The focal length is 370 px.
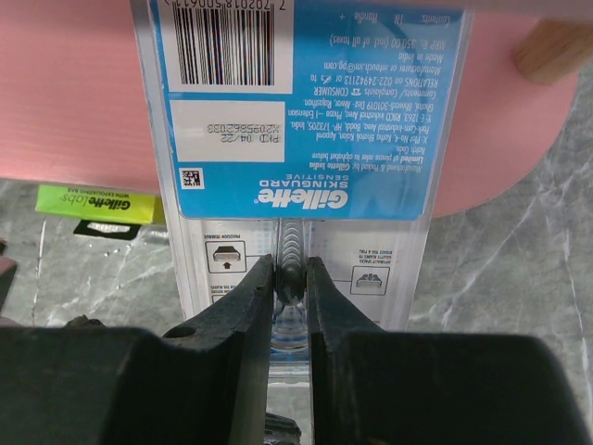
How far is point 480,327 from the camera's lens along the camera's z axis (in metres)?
0.364

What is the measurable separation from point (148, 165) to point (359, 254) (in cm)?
11.3

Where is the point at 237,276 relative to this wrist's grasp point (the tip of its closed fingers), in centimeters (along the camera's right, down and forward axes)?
(-2.2, 0.5, 0.5)

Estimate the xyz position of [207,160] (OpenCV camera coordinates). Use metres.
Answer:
(-0.029, -0.018, 0.109)

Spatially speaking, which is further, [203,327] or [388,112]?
[388,112]

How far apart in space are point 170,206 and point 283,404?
0.979ft

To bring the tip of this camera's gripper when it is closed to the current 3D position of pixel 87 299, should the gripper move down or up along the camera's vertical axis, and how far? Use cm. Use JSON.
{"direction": "down", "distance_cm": 6.2}

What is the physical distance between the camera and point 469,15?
0.314ft

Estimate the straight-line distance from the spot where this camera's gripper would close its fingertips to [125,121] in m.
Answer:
0.113

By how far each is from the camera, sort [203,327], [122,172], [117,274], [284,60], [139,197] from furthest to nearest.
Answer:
1. [117,274]
2. [139,197]
3. [122,172]
4. [284,60]
5. [203,327]

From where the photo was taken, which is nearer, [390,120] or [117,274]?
[390,120]

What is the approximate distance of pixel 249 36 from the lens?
9.4 centimetres

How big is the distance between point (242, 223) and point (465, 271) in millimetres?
301

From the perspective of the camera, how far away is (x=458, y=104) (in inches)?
7.12

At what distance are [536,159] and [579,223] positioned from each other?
0.258 metres

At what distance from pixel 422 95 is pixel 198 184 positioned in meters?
0.071

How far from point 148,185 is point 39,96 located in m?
0.073

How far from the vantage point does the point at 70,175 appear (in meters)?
0.179

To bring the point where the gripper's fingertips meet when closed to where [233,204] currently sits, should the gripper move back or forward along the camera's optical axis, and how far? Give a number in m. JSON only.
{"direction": "back", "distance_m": 0.033}

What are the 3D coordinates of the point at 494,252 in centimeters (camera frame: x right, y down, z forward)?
(19.5, 3.3, 37.0)

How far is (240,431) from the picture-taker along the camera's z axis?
2.98 inches

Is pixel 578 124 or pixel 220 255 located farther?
pixel 578 124

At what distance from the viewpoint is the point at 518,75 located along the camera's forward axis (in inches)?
7.15

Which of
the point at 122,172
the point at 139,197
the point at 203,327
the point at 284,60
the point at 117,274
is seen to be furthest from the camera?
the point at 117,274

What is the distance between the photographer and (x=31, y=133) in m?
0.181

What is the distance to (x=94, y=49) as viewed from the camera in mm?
184

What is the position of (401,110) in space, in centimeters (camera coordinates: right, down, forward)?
(2.8, -3.2, 10.4)
